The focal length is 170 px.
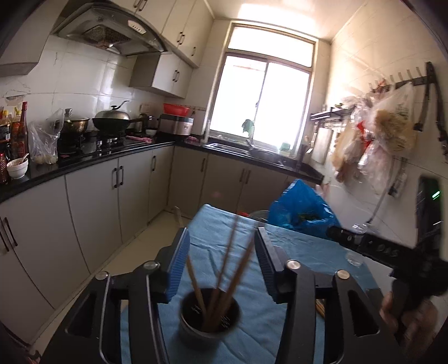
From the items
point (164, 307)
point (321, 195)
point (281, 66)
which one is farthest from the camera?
point (281, 66)

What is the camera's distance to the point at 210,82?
181.8 cm

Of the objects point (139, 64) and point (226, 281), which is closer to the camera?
point (226, 281)

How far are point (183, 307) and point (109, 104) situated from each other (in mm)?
1613

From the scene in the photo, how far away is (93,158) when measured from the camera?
676 millimetres

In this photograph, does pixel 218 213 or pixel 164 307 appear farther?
pixel 218 213

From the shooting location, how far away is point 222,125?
2.08 metres

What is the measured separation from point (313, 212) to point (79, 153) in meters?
1.33

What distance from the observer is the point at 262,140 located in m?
2.01

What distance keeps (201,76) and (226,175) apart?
4.331 feet

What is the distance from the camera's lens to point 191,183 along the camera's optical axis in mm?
1664

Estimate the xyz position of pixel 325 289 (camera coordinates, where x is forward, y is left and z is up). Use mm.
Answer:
(60, -49, -49)

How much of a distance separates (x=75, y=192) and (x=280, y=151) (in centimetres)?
199.3

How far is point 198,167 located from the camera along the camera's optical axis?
1.60 meters

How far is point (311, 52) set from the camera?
1.51m

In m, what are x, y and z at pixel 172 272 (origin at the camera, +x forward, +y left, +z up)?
(0.075, 0.025, -0.042)

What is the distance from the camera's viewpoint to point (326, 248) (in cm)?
53.7

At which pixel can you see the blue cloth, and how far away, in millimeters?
(252, 322), 249 millimeters

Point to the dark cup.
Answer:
(209, 316)
